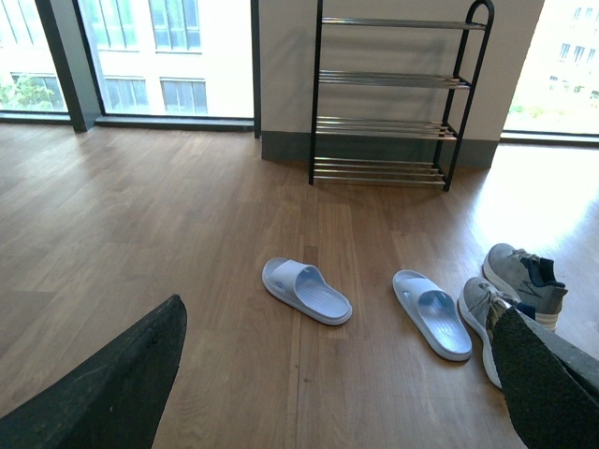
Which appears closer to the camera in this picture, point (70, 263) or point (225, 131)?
point (70, 263)

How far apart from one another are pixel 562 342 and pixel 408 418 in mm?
613

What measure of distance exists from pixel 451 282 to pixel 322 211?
1.456ft

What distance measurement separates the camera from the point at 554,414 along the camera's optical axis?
0.248 ft

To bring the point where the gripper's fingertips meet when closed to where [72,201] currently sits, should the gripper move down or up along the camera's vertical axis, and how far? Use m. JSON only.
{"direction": "up", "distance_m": 0.115}

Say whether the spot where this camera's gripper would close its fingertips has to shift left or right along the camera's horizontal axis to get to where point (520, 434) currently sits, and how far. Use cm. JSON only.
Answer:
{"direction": "right", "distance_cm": 4.3}

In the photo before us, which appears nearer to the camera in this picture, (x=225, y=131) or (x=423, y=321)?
(x=423, y=321)

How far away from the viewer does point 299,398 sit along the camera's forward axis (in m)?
0.635

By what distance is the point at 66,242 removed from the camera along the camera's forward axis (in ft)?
3.339

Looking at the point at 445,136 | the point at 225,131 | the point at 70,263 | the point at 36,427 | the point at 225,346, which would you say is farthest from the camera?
the point at 225,131

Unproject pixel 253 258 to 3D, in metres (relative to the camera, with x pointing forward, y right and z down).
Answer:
(0.958, -0.117, 0.074)

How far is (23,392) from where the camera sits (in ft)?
2.054

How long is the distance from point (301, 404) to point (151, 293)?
43.0 centimetres

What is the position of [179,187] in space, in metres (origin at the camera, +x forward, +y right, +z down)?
(1.320, -0.424, -0.150)

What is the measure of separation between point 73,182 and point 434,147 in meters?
1.378

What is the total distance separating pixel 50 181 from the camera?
1348 mm

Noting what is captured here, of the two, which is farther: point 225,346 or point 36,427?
point 225,346

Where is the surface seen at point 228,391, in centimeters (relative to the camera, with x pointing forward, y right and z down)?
(64.5, -12.2, 28.0)

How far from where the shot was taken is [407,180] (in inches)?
54.55

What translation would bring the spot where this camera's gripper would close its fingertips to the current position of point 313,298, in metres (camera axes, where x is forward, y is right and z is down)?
(0.698, 0.021, 0.126)

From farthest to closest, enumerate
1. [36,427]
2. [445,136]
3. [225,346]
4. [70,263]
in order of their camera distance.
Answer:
[445,136] → [70,263] → [225,346] → [36,427]

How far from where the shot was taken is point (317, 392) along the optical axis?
646 mm

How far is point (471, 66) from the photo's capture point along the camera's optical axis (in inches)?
51.53

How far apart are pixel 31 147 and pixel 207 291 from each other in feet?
4.549

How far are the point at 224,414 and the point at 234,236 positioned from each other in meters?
0.528

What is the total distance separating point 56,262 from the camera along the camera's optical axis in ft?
3.078

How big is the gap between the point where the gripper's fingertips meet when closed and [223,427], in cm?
58.6
